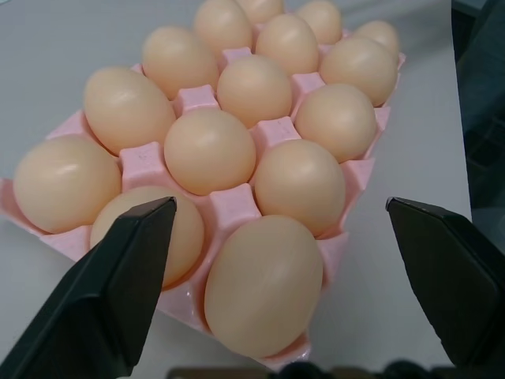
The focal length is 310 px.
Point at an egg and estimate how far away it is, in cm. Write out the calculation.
Pixel: (265, 276)
Edge pixels: (237, 352), (290, 219)
Size in pixels = √((290 − 237)² + (352 − 219)²) = 143 px
Real size ≈ 4.6 cm
Distance = focal length × real size / size in pixels = 310 × 4.6 / 143 = 10.0 cm
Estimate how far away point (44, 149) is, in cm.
11.3
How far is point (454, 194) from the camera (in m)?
0.178
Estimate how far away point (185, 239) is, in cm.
10.9
